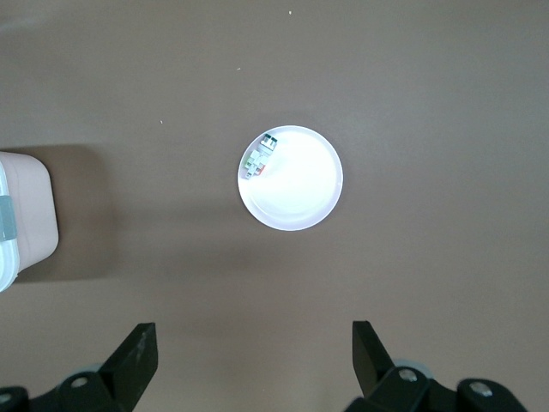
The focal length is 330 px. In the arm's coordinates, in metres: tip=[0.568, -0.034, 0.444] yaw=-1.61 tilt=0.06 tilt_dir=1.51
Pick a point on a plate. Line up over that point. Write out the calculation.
Plate: at (296, 190)
Going straight down, the gripper lands at: (282, 211)
Offset right in the picture ≈ 0.026 m
Offset up in the picture ≈ 0.038 m
Picture right, in the arm's axes = (cos(yaw), sin(yaw)) = (cos(-1.61), sin(-1.61)) = (-0.039, -0.999)
Picture up, in the arm's axes = (-sin(yaw), cos(yaw)) = (0.999, -0.039)
Move = offset right · picture right + offset up · picture up = 0.026 · (-0.039, -0.999) + 0.038 · (0.999, -0.039) = (0.037, -0.027) m
Goal = tip + move = (0.568, -0.034) + (0.037, -0.027) = (0.605, -0.061) m
Distance to move = √(0.037² + (-0.027)²) = 0.046 m
Lined up before moving (within 0.02 m)? 0.046 ≥ 0.02, so no
